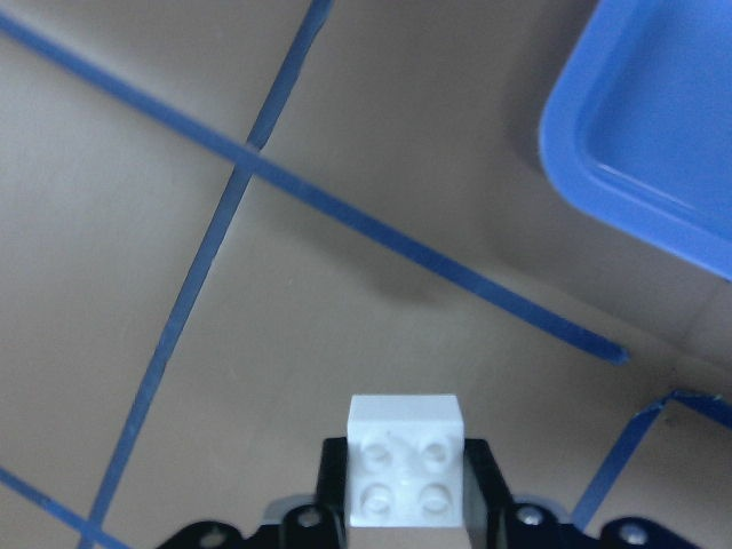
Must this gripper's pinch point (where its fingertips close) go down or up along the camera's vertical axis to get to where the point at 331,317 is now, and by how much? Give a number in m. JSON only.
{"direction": "up", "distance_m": 0.035}

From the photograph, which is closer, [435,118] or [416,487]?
[416,487]

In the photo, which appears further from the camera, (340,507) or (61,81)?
(61,81)

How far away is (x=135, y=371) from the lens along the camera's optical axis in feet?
1.044

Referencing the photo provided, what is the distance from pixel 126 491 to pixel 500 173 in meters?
0.296

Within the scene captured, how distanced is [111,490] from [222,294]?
15.5 centimetres

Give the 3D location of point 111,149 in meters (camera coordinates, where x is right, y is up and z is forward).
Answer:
(-0.144, 0.072, 0.298)

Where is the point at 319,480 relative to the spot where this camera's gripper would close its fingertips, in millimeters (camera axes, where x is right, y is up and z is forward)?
(-25, 6, -28)

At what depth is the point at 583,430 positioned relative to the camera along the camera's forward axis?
0.273 metres

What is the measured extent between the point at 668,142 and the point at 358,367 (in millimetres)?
187

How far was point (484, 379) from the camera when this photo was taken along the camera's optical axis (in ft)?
0.914

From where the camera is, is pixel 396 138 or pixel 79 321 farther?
pixel 79 321

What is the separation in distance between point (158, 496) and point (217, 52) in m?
0.267

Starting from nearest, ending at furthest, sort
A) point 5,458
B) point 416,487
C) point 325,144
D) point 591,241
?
point 416,487 < point 591,241 < point 325,144 < point 5,458

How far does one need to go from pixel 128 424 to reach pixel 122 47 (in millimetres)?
220

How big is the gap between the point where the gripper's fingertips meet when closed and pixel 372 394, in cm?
13.4

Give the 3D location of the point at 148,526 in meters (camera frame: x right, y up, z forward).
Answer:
(-0.141, -0.159, 0.337)

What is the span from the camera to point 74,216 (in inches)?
12.13

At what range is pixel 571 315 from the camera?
0.263 m

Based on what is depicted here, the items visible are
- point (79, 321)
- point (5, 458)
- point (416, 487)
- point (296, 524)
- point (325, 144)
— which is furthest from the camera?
point (5, 458)

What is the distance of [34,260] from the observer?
0.318m

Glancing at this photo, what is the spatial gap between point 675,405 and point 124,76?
1.099 ft

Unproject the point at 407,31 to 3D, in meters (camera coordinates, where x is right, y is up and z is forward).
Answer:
(0.019, 0.120, 0.258)

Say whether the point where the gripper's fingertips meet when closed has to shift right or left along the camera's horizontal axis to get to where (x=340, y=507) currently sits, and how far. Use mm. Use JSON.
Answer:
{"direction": "left", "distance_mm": 19}

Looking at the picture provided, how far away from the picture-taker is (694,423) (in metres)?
0.261

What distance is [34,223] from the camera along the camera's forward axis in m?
0.314

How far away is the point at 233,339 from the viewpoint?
0.993ft
